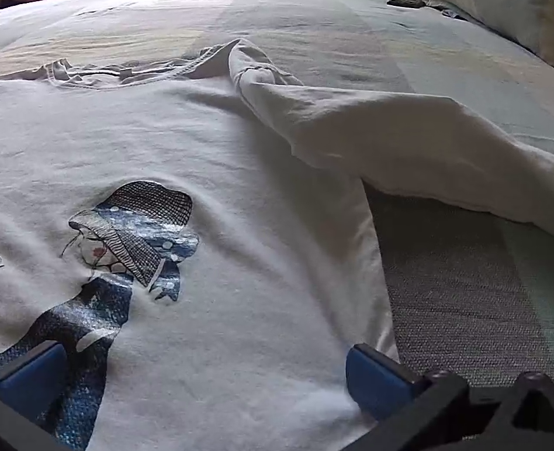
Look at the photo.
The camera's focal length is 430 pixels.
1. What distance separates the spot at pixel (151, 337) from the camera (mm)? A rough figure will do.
about 157 mm
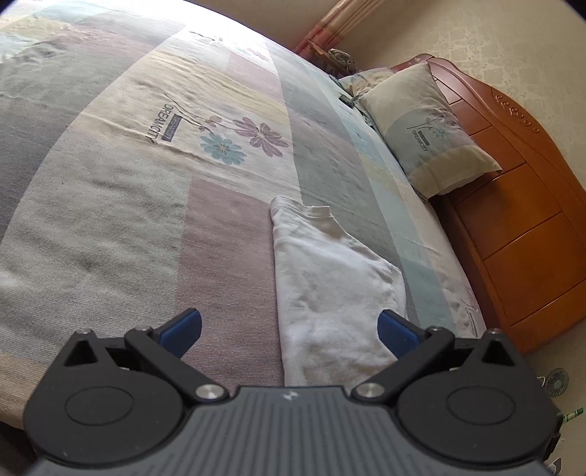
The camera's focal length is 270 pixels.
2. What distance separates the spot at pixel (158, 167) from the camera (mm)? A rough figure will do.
about 274 mm
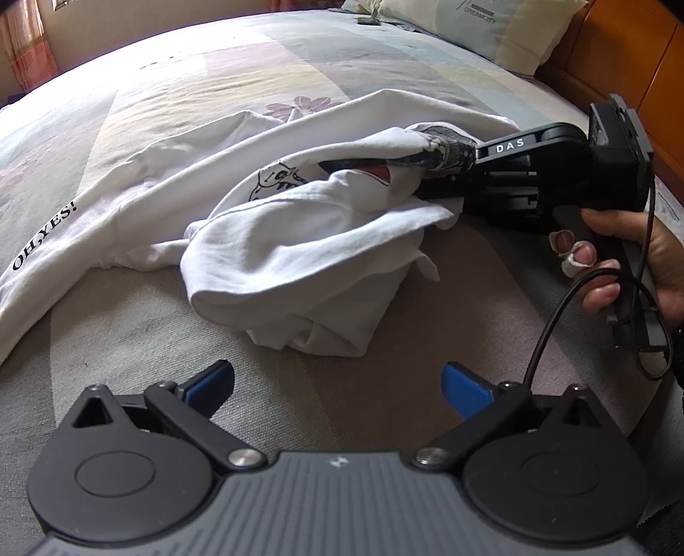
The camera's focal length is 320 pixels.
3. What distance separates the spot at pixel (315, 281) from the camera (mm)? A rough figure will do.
about 145 mm
